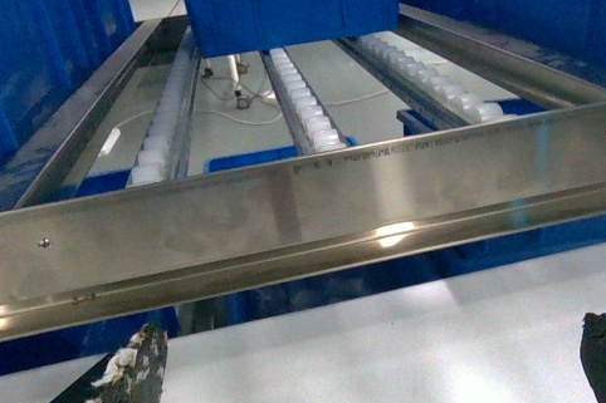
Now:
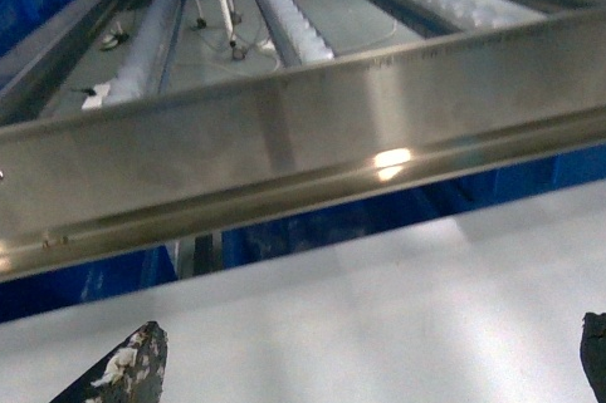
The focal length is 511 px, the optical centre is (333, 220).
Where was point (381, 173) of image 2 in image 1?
[379, 244]
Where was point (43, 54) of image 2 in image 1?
[78, 125]
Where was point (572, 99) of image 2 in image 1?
[548, 182]
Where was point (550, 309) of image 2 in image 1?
[530, 369]
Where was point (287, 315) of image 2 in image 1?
[290, 370]
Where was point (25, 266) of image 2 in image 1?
[57, 321]
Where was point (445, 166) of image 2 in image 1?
[436, 238]
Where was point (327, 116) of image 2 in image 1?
[332, 195]
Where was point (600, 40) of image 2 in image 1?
[570, 134]
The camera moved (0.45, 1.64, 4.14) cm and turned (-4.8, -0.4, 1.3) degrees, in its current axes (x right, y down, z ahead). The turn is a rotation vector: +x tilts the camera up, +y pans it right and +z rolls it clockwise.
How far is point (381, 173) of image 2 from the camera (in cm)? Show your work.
Same point in image 1: (379, 244)
Lens distortion: small
Corrected for the turn = (379, 244) rotated by (4.8, 0.4, -1.3) degrees = (383, 200)
Parallax in y = 200 - 173 = 27 px
Pixels from centre = 200 - 220 = -20 px
Depth = (focal length · move down - pixels from centre · move ahead) / parallax = (511 · 1.64 - (-20) · 4.14) / 27 = (838.04 - (-82.8)) / 27 = 920.84 / 27 = 34.1 cm
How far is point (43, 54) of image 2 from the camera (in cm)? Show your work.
Same point in image 1: (78, 125)
Lens distortion: small
Corrected for the turn = (78, 125) rotated by (4.8, 0.4, -1.3) degrees = (75, 86)
Parallax in x = 75 - 43 = 32 px
Pixels from centre = 75 - 333 = -258 px
Depth = (focal length · move right - pixels from centre · move ahead) / parallax = (511 · 0.45 - (-258) · 4.14) / 32 = (229.95 - (-1068.12)) / 32 = 1298.07 / 32 = 40.6 cm
